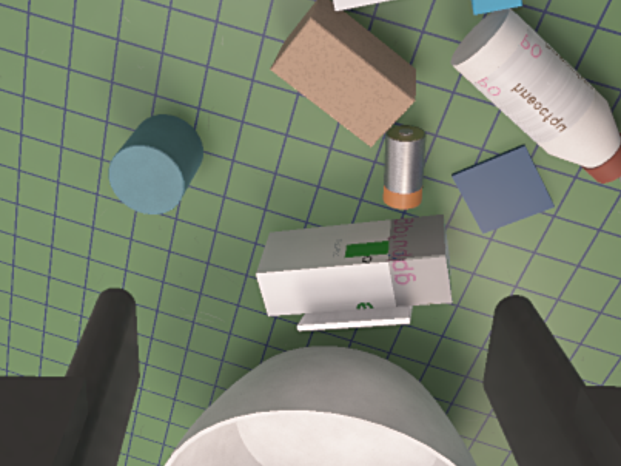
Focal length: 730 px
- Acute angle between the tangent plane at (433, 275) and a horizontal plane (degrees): 0
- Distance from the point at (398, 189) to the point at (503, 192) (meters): 0.074
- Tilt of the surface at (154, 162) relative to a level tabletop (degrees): 0
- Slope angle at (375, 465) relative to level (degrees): 0
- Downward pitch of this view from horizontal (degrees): 56
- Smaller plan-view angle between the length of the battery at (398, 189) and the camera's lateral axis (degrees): 89
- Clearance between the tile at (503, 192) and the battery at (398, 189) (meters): 0.020
